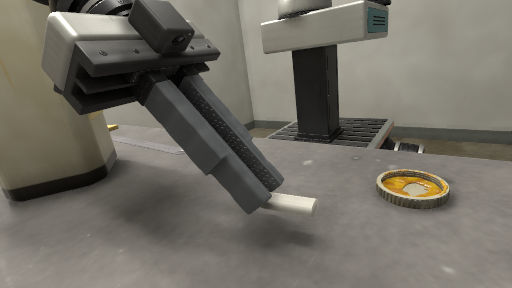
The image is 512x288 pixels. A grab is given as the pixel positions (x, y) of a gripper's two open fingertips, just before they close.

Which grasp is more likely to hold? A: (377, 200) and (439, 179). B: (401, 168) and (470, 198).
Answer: A

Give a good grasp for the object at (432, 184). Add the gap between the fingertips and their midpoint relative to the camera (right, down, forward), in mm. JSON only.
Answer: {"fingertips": [[365, 184], [464, 197]], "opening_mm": 81, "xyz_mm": [148, 44, 248]}

